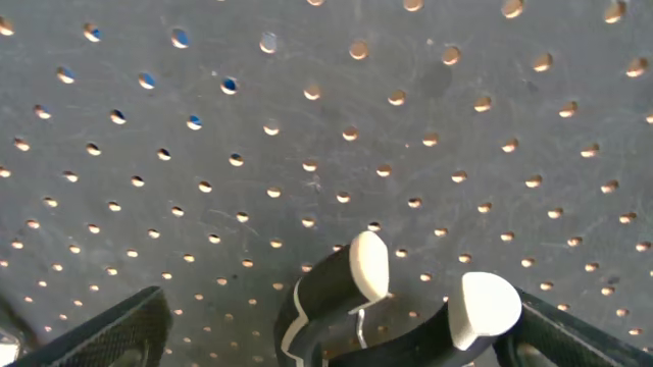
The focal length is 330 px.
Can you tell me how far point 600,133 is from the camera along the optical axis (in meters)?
0.101

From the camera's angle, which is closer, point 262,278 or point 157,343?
point 157,343

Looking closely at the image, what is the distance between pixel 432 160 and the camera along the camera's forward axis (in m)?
0.110

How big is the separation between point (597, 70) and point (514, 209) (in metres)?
0.050

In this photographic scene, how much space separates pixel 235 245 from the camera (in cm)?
13.7

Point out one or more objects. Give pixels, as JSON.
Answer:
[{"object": "pliers", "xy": [342, 297]}]

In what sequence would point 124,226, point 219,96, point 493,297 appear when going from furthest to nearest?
point 124,226, point 219,96, point 493,297

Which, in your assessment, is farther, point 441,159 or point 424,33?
point 441,159

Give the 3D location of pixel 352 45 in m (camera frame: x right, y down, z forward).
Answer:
(0.009, -0.039, 0.092)

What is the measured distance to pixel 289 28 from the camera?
91 millimetres

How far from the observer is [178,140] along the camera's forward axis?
0.112 metres

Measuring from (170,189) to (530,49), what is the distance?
12.4 centimetres

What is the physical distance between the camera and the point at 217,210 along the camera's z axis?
0.128 m

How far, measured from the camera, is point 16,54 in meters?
0.099

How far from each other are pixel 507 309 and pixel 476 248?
0.056m

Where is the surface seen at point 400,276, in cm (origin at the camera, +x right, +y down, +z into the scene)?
(3.5, 4.0, 14.2)

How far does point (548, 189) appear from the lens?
113mm

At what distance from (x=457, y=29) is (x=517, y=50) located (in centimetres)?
1.8
